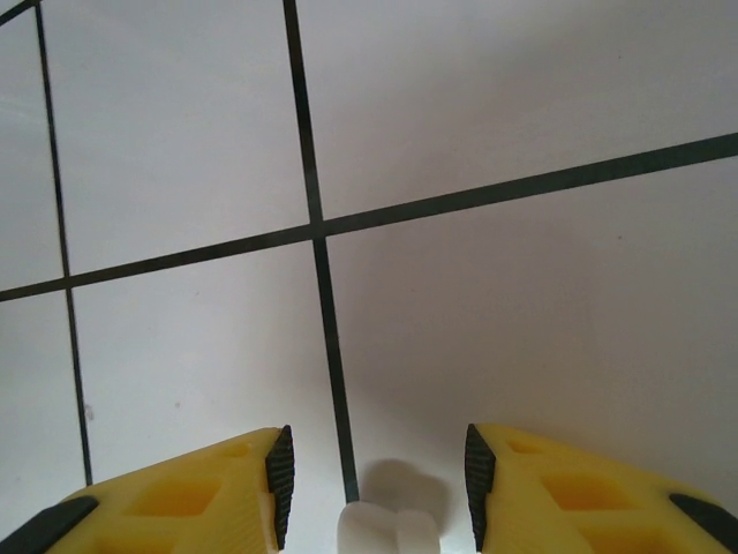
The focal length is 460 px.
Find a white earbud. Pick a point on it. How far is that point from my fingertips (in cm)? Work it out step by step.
Where the fingertips would meet: pixel (378, 450), depth ≈ 9.3 cm
White earbud: pixel (386, 529), depth ≈ 10.1 cm
Ahead = object depth - fingertip depth = 10.1 - 9.3 = 0.8 cm
Right of the fingertips ≈ 0.2 cm
Down from the fingertips ≈ 2.1 cm
Straight-line distance = √(ahead² + right² + down²) = √(0.8² + 0.2² + 2.1²) = 2.3 cm
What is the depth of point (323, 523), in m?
0.12
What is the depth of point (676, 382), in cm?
8.3
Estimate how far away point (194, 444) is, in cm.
13.2
